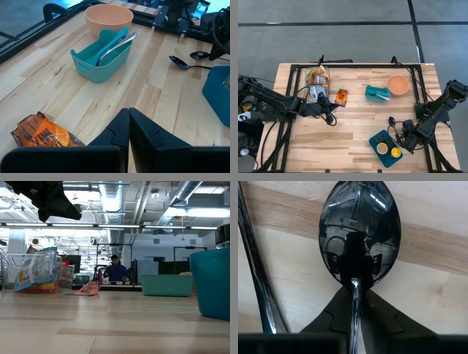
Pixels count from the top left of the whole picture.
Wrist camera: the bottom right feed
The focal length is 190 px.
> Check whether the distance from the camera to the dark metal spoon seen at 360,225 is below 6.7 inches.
yes
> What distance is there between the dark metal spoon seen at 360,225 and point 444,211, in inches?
1.8 inches
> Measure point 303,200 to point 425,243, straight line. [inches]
2.6 inches
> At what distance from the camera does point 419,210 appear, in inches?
3.9 inches
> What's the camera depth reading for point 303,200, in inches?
3.6 inches
